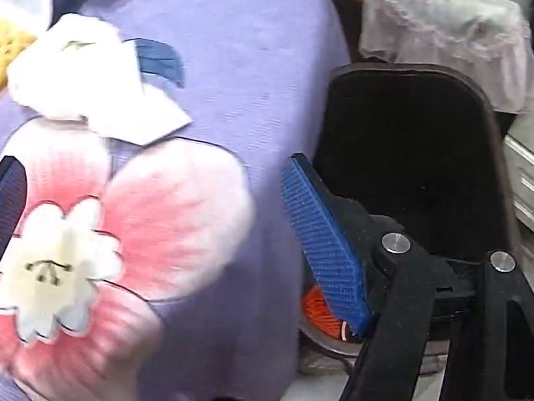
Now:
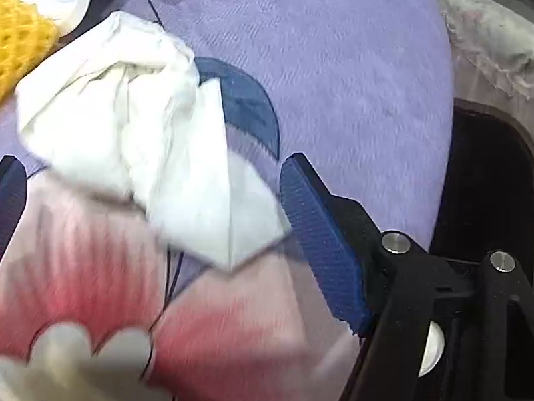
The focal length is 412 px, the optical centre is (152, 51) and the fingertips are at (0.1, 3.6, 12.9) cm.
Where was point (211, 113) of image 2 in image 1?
[130, 60]
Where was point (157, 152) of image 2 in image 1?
[96, 87]
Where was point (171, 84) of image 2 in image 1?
[104, 48]
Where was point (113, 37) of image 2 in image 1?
[65, 28]
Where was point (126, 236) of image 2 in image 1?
[83, 145]
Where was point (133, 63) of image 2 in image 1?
[79, 41]
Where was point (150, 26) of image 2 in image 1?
[90, 19]
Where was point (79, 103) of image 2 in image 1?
[47, 71]
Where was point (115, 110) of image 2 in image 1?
[70, 71]
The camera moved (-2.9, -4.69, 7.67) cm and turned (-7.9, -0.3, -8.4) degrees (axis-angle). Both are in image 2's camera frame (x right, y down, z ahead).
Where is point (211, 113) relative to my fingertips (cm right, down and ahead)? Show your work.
In image 1: (130, 60)
Lens distortion: small
With the camera's turn undone = (130, 60) rotated by (7.9, 0.3, 8.4) degrees = (135, 0)
Parallax in y = 0 - 113 = -113 px
Pixels from centre = 0 - 51 = -51 px
Depth = (focal length · move down - pixels from centre · move ahead) / parallax = (412 · (-4.69) - (-51) · 7.67) / (-113) = (-1932.28 - (-391.17)) / (-113) = -1541.11 / (-113) = 13.6 cm
Right of the camera = (x - centre x) · depth / focal length = (211 - 152) · 13.6 / 412 = 1.9 cm
Down from the camera = (y - centre y) · depth / focal length = (113 - 51) · 13.6 / 412 = 2.0 cm
From the fingertips = (right, down, depth) - fingertips = (1.9, 2.0, 13.6) - (0.1, 3.6, 12.9) = (1.8, -1.6, 0.7) cm
Between the fingers? maybe
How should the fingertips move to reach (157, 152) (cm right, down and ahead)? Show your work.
In image 1: (96, 87)
Lens distortion: small
With the camera's turn undone = (96, 87) rotated by (7.9, 0.3, 8.4) degrees = (98, 22)
Parallax in y = 22 - 152 = -130 px
Pixels from centre = 22 - 51 = -29 px
Depth = (focal length · move down - pixels from centre · move ahead) / parallax = (412 · (-4.69) - (-29) · 7.67) / (-130) = (-1932.28 - (-222.43)) / (-130) = -1709.85 / (-130) = 13.2 cm
Right of the camera = (x - centre x) · depth / focal length = (157 - 152) · 13.2 / 412 = 0.2 cm
Down from the camera = (y - centre y) · depth / focal length = (152 - 51) · 13.2 / 412 = 3.2 cm
From the fingertips = (right, down, depth) - fingertips = (0.2, 3.2, 13.2) - (0.1, 3.6, 12.9) = (0.1, -0.4, 0.3) cm
Between the fingers? yes
